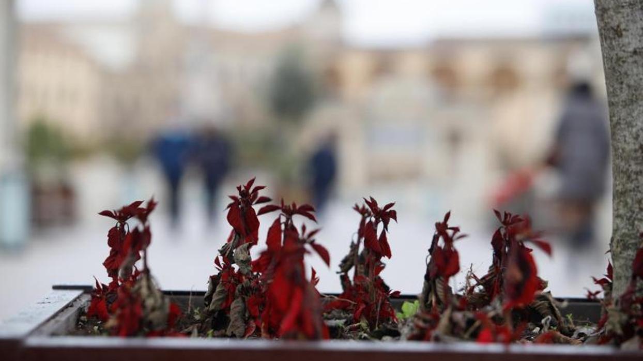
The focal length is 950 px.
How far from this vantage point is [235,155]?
5203 cm

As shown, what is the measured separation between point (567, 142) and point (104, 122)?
2729 inches

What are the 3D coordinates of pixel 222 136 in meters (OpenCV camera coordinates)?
(-1.73, -0.77, 16.62)

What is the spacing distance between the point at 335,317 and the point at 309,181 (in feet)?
53.4

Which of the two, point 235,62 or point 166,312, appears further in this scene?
point 235,62

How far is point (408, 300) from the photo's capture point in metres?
3.14

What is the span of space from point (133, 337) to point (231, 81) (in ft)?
242

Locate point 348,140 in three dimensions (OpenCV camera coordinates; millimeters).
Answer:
(1328, -1972, 47312)

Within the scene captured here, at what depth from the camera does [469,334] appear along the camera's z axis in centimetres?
242

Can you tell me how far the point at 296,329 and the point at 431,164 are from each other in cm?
4287

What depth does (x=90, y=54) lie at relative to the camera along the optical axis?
6894 cm

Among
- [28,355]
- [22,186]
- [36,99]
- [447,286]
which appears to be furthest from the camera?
[36,99]

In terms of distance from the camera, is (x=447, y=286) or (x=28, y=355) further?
(x=447, y=286)

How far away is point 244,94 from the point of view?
7575 centimetres

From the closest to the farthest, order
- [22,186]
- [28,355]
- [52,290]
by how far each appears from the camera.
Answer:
1. [28,355]
2. [52,290]
3. [22,186]

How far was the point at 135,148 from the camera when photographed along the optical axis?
62062 mm

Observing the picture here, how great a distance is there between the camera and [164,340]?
6.84 ft

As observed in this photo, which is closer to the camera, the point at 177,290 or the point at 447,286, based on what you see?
the point at 447,286

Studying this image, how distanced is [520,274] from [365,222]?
0.85m

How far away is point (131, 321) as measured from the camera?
2.34 m

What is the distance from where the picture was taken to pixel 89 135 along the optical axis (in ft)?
225

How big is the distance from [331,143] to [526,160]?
102 ft

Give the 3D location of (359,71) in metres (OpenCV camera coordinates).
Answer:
(2.95, -8.49, 73.69)
